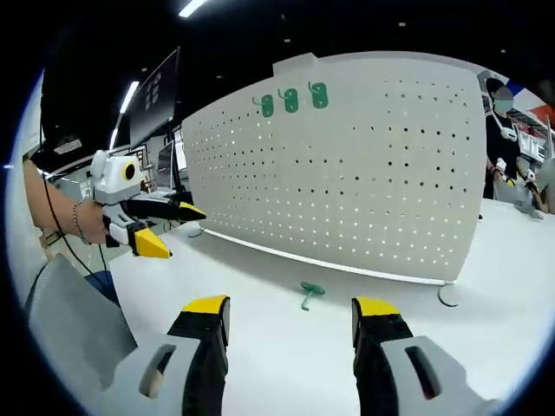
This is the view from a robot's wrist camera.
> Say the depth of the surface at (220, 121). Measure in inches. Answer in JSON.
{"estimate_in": 14.7}
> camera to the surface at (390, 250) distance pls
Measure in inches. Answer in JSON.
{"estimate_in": 10.8}
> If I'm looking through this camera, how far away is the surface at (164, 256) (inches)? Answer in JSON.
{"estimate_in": 6.2}
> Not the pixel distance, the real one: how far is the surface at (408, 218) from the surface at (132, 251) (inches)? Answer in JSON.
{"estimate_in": 28.5}
